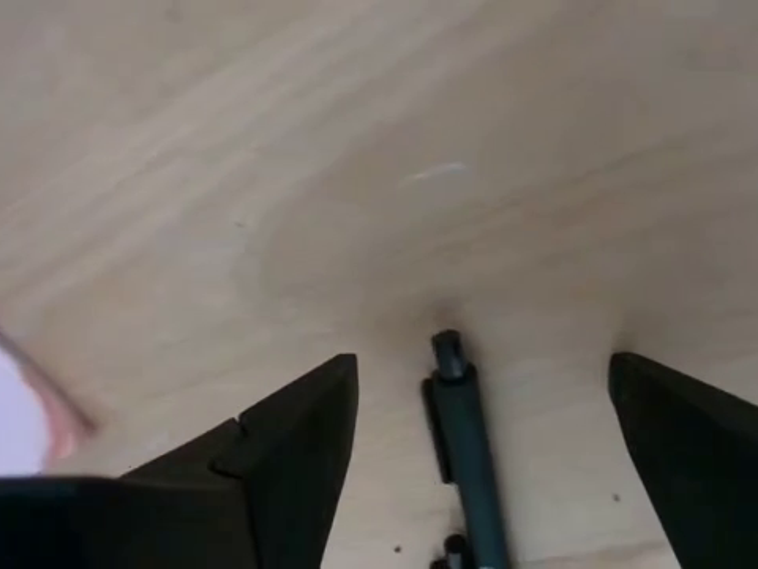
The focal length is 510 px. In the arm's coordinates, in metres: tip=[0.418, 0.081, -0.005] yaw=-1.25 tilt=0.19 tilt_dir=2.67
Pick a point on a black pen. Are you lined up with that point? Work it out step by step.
Black pen: pixel (463, 435)
Spot straight below the gripper: (485, 373)
Error right in the picture ≈ -0.003 m
Error up in the picture ≈ -0.014 m
Picture right, in the arm's axes = (cos(yaw), sin(yaw)) = (cos(-1.25), sin(-1.25)) = (0.315, -0.949)
Picture up, in the arm's axes = (-sin(yaw), cos(yaw)) = (0.949, 0.315)
Move = error right × picture right + error up × picture up = -0.003 × (0.315, -0.949) + (-0.014) × (0.949, 0.315) = (-0.014, -0.002) m
New position = tip + move = (0.418, 0.081) + (-0.014, -0.002) = (0.404, 0.079) m
Length of the move = √((-0.014)² + (-0.002)²) = 0.014 m
Lined up (within 0.02 m)? 0.014 < 0.02, so yes
